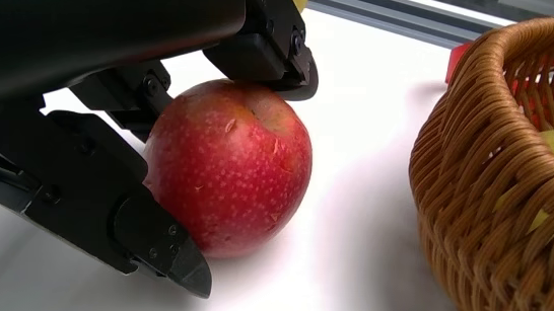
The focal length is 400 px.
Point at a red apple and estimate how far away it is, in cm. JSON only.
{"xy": [231, 167], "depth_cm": 12.3}
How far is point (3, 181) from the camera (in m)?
0.09
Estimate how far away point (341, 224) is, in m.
0.18
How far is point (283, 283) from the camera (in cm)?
15.9
